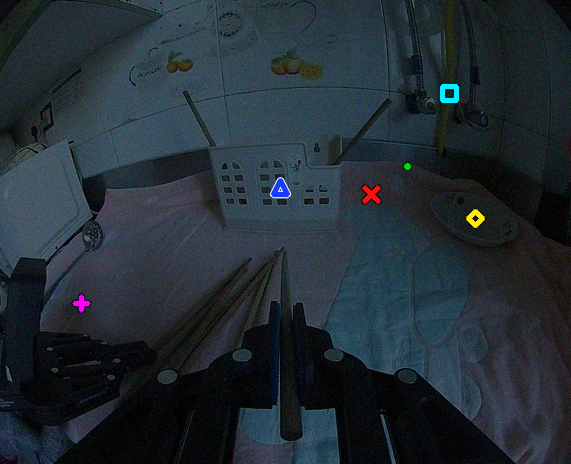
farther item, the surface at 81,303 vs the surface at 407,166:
the surface at 407,166
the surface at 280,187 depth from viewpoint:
338 millimetres
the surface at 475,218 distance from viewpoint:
356 millimetres
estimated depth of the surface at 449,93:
342 millimetres
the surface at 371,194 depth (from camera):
463 millimetres
